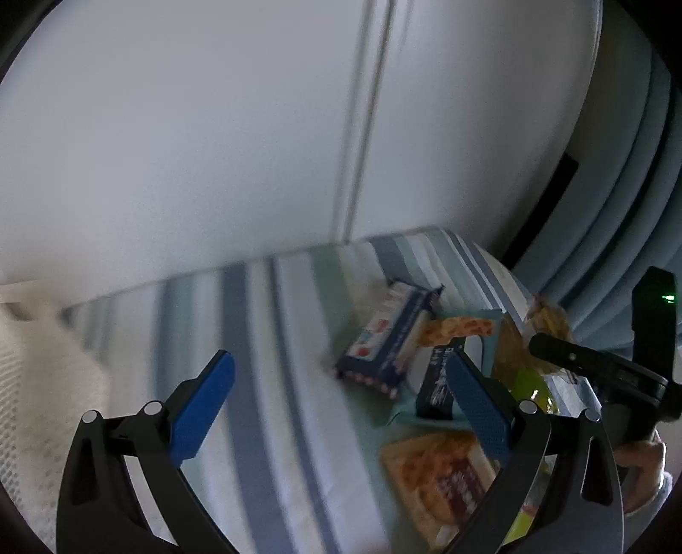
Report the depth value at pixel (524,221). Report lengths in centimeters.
46.6
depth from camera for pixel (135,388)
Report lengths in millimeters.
158
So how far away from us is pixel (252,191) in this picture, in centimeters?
20.9
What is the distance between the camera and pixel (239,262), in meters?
0.262
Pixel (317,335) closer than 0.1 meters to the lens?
No
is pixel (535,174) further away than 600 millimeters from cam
No
